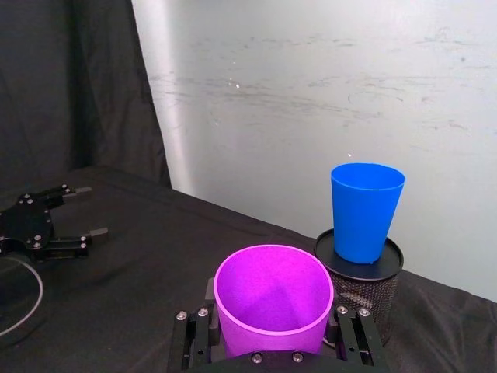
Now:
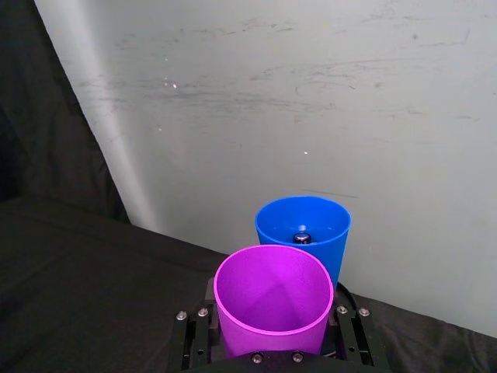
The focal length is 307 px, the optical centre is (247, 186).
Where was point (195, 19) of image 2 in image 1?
[266, 30]
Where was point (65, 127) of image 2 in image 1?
[136, 113]
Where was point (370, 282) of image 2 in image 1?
hidden
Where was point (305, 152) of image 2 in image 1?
[349, 154]
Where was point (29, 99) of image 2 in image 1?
[113, 85]
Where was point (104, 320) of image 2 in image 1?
[179, 260]
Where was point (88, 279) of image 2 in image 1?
[162, 231]
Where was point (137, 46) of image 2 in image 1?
[210, 49]
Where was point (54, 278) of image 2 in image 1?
[133, 227]
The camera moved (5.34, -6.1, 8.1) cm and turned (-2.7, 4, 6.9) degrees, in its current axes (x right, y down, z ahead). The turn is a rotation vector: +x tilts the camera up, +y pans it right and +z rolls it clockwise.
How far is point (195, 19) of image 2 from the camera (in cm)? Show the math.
Same point in image 1: (266, 30)
Lens distortion: small
With the camera's turn undone = (266, 30) rotated by (2.7, -4, -6.9) degrees = (225, 11)
Shift in x = 225 - 195 = 30 px
Pixels from centre = 225 - 247 = -22 px
Depth = (focal length * move right - pixels from centre * move ahead) / shift = (307 * 5.34 - (-22) * 8.1) / 30 = (1639.38 - (-178.2)) / 30 = 1817.58 / 30 = 60.6 cm
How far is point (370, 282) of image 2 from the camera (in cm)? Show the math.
Same point in image 1: hidden, so can't triangulate
Depth by eye ~ 72.3 cm
